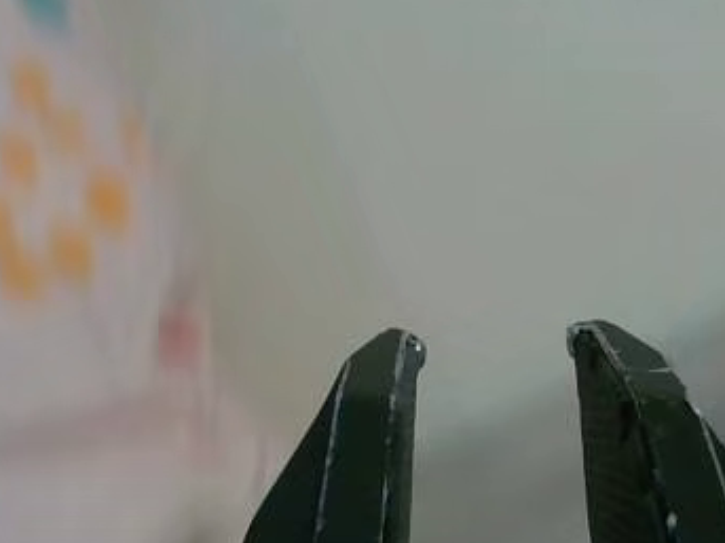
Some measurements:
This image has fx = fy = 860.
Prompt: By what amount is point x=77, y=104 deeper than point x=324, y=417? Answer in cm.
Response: about 19.0cm

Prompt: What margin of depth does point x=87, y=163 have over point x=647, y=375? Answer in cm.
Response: about 17.5cm

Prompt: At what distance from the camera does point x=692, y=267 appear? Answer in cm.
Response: about 32.6cm

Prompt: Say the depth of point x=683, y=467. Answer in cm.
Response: about 7.6cm

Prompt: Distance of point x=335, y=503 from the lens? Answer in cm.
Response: about 7.7cm

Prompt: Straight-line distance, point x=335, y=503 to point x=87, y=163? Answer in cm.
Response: about 20.9cm

